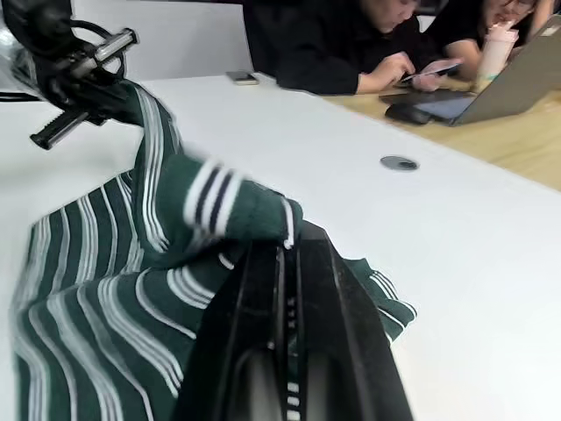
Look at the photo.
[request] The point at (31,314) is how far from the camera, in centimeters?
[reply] Approximately 19.1 centimeters
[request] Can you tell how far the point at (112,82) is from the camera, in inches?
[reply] Approximately 9.4 inches
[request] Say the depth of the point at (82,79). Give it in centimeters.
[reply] Approximately 23.0 centimeters
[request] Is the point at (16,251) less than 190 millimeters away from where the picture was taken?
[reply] Nope
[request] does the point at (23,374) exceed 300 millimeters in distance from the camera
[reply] Nope
